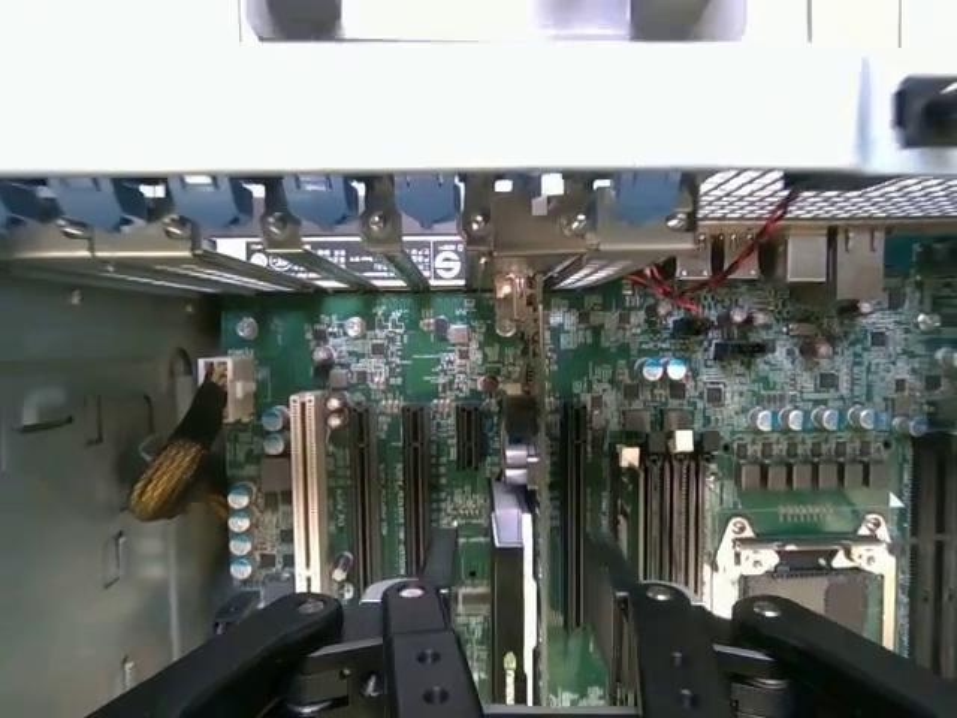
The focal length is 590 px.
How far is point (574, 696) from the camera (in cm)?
23.7
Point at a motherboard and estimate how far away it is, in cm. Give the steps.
Pixel: (728, 433)
Endpoints: (229, 518), (912, 455)
Size in the image = sqrt((912 - 229)^2 + (518 - 455)^2) = 686 px
Actual size ≈ 27.2 cm
Distance = focal length * actual size / size in the image = 590 * 27.2 / 686 = 23.4 cm
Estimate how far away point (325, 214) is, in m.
0.11
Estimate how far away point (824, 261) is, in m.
0.20
